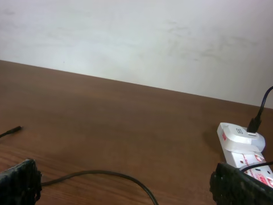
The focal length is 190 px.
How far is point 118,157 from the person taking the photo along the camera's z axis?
0.334 metres

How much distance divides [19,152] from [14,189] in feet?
0.935

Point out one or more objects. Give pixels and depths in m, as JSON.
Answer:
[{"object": "white wall", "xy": [146, 40], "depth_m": 0.569}]

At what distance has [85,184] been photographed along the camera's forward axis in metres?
0.276

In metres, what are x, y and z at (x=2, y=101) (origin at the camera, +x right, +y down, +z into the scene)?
(-0.334, -0.003, 0.440)

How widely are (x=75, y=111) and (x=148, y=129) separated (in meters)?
0.182

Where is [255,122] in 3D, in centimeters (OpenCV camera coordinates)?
(22.5, 3.8, 35.9)

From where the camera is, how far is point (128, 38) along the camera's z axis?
57.4 centimetres

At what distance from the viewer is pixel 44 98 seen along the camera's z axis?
18.70 inches

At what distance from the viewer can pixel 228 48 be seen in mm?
548

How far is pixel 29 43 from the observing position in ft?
2.052

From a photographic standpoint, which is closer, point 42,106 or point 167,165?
point 167,165

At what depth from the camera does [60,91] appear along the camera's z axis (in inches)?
20.53

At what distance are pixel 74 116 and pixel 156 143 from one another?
0.645 feet

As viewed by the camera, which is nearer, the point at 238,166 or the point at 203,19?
the point at 238,166

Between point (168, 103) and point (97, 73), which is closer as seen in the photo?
point (168, 103)

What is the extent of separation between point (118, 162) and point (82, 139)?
0.091m

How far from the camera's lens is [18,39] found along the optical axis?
625mm
